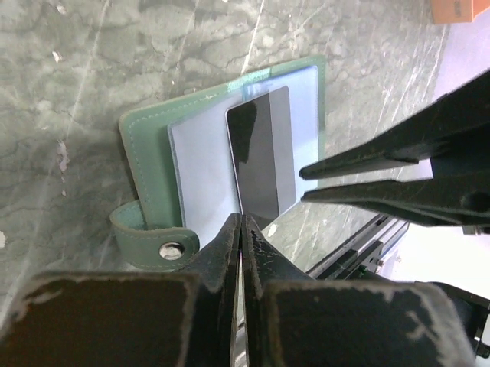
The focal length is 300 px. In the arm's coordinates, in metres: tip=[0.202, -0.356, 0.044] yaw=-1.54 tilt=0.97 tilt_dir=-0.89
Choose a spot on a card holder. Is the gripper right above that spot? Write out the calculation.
Card holder: at (145, 131)
Spot straight below the gripper: (205, 206)
Gap right in the picture ≈ -0.034 m
Gap up in the picture ≈ 0.047 m
Picture right, in the arm's axes = (cos(yaw), sin(yaw)) = (cos(-1.54), sin(-1.54)) = (0.031, -1.000)
Picture up, in the arm's axes = (-sin(yaw), cos(yaw)) = (1.000, 0.031)
Move = gap right × picture right + gap up × picture up = -0.034 × (0.031, -1.000) + 0.047 × (1.000, 0.031) = (0.046, 0.035) m
New position = tip + move = (0.202, -0.356) + (0.046, 0.035) = (0.248, -0.321) m
Length of the move = √(0.046² + 0.035²) = 0.058 m
Lined up (within 0.02 m)? 0.058 ≥ 0.02, so no
